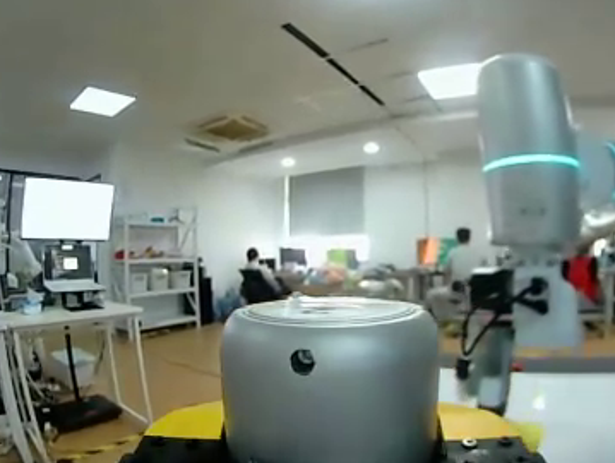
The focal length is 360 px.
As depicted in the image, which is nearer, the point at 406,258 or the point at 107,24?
the point at 107,24

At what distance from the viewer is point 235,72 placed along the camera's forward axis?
303.9 cm

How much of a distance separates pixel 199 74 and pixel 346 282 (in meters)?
2.24

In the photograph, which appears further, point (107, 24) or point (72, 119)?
point (72, 119)

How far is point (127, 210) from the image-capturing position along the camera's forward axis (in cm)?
457.1

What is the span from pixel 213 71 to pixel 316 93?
1085 millimetres

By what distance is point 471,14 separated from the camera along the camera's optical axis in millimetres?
2031

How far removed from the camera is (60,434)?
152.8 centimetres

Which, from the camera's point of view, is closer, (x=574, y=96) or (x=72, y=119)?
(x=574, y=96)

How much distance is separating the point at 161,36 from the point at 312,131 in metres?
2.63

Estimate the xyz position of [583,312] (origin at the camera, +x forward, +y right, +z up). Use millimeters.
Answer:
(1225, 1200, -346)

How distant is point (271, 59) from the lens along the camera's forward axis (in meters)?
2.83

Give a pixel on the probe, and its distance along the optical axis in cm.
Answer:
(331, 427), 6.4 cm

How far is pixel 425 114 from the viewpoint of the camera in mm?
3851

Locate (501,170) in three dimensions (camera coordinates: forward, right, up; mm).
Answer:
(290, 172, 57)

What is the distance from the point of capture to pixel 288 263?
588.8 centimetres

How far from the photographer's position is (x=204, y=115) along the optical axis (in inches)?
156.86

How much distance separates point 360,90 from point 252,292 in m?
3.38
